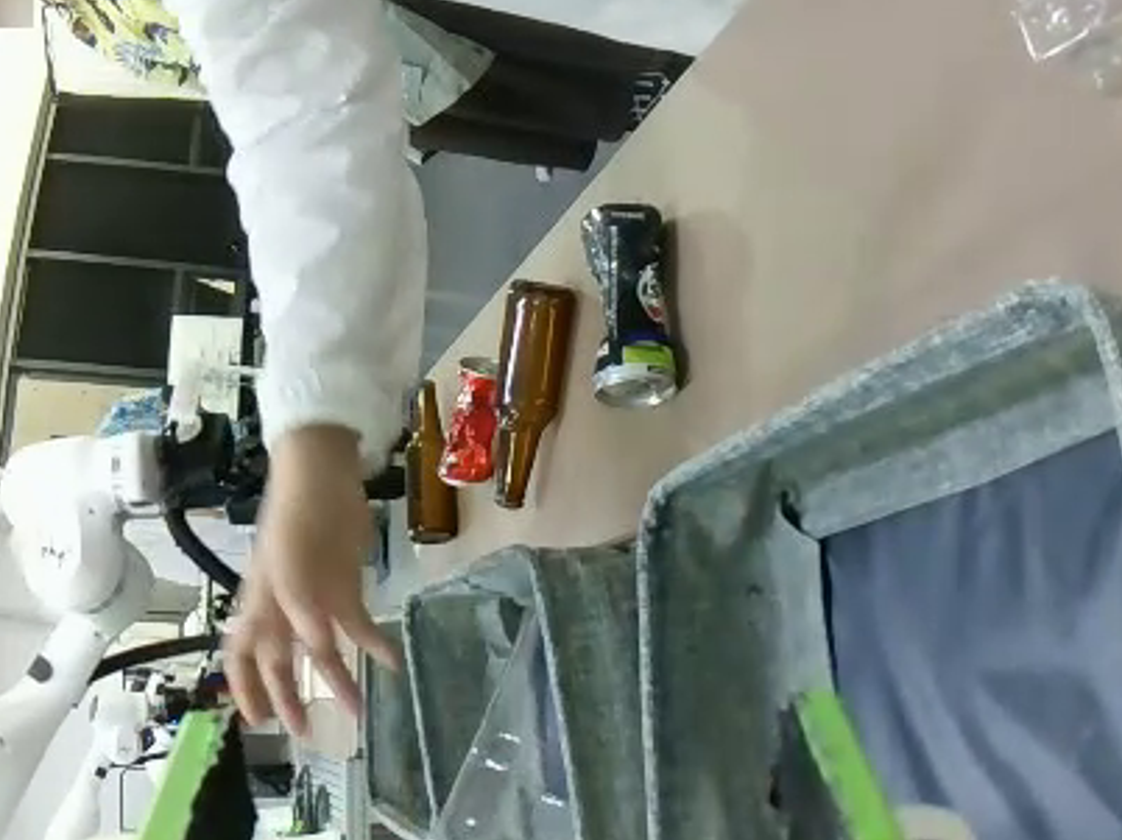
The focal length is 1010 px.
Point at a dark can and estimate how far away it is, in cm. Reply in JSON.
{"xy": [634, 302], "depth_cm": 63.3}
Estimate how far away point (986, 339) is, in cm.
28.7
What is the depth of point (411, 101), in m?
1.29
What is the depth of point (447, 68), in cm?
125.0
